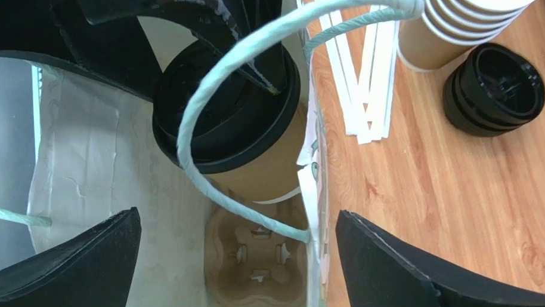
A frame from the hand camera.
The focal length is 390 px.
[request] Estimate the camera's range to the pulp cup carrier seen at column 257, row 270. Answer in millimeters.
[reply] 394 millimeters.
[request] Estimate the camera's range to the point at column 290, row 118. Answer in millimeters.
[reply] 198 millimeters.
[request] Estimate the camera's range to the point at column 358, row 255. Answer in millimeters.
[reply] 124 millimeters.
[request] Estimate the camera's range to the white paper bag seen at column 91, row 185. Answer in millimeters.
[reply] 207 millimeters.
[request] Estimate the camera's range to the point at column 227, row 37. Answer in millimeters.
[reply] 138 millimeters.
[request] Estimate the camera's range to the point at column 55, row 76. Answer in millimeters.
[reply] 186 millimeters.
